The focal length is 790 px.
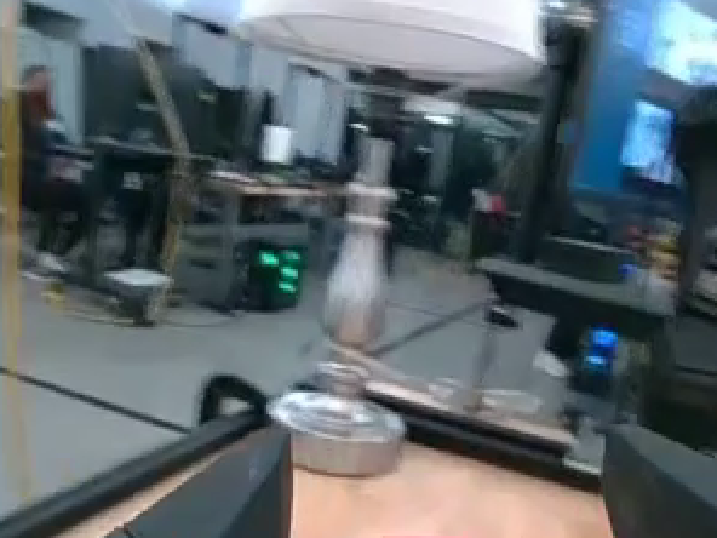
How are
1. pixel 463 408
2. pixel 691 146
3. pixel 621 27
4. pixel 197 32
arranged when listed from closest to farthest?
pixel 691 146
pixel 463 408
pixel 621 27
pixel 197 32

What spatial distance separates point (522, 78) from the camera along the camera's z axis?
676 mm

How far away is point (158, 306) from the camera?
4.431 m

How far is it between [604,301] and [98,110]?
12.703 feet

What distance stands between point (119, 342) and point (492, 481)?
342.3cm

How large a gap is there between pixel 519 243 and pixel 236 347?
2.985m

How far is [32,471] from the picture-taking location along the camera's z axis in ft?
7.768

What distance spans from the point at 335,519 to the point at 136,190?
4.410 meters

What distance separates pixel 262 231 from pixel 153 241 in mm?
684

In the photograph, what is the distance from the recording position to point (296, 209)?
555.8 cm

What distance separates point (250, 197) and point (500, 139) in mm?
2133

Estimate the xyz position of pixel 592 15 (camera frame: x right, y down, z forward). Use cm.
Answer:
(32.9, -35.4, 111.7)

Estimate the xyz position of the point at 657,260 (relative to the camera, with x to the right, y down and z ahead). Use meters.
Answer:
(0.495, -0.013, 1.292)

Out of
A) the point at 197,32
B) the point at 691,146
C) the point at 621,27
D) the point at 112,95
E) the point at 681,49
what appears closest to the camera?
the point at 691,146

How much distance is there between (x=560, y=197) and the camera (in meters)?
1.167

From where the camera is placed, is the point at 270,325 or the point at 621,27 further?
the point at 270,325

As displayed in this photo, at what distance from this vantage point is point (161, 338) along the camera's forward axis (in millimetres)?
4098

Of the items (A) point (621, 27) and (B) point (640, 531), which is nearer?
(B) point (640, 531)

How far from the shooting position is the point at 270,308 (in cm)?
511.6

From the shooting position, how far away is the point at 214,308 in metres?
4.870

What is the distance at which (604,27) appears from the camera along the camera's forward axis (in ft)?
3.601

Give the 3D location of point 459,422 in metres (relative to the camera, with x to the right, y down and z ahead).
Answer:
(0.105, 0.161, 0.812)

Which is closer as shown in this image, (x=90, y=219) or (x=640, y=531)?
(x=640, y=531)
